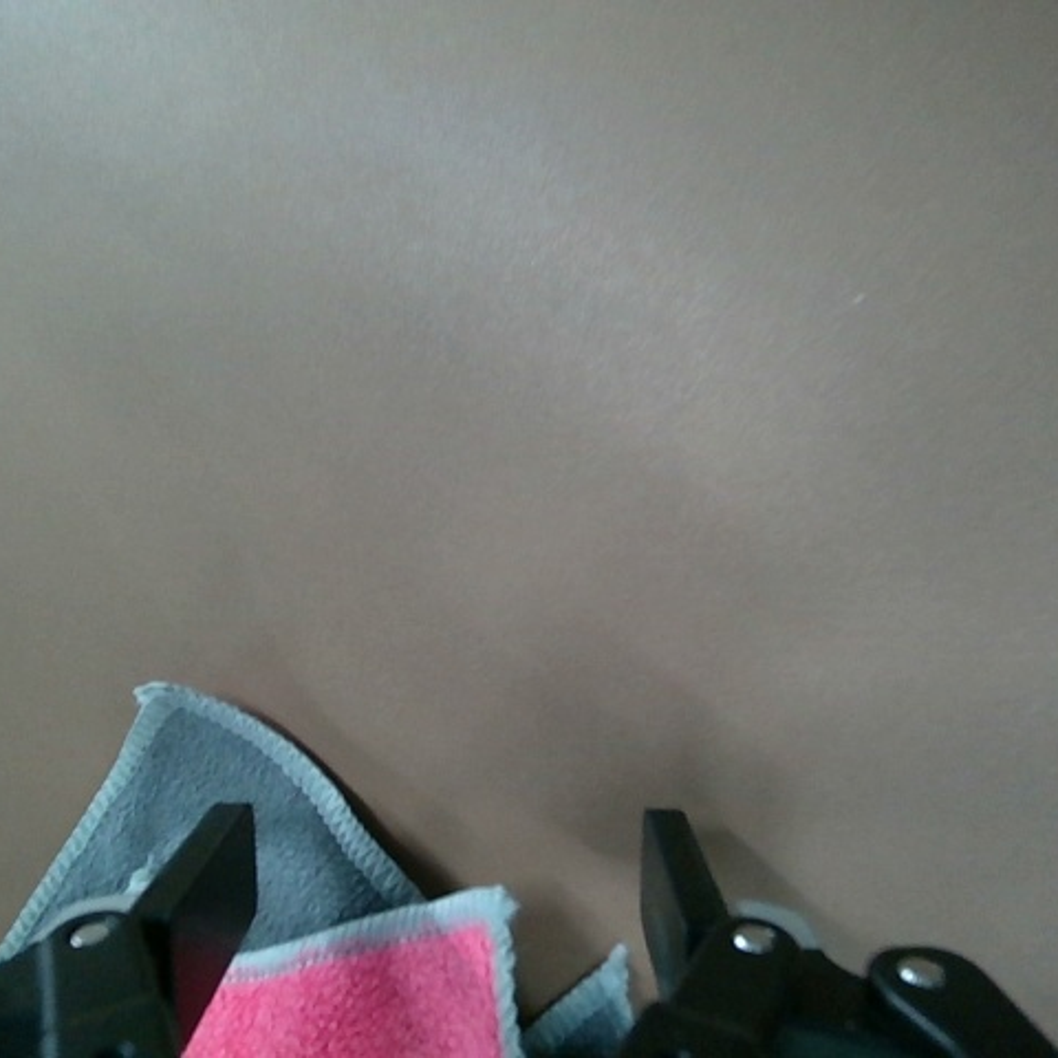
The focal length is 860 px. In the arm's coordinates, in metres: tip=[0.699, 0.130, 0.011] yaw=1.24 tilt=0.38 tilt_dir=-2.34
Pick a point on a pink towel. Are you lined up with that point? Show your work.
Pink towel: at (413, 979)
Going straight down, the gripper lands at: (475, 826)
Offset right in the image ≈ -0.006 m
Offset up in the image ≈ -0.023 m
Image right, in the arm's axes = (cos(yaw), sin(yaw)) = (cos(1.24), sin(1.24)) = (0.325, 0.946)
Image up, in the arm's axes = (-sin(yaw), cos(yaw)) = (-0.946, 0.325)
Move = offset right · image right + offset up · image up = -0.006 · (0.325, 0.946) + (-0.023) · (-0.946, 0.325) = (0.020, -0.013) m
Target = tip + move = (0.699, 0.130) + (0.020, -0.013) = (0.719, 0.117) m
Length of the move = √(0.020² + (-0.013)²) = 0.024 m
Lined up (within 0.02 m)? 0.024 ≥ 0.02, so no
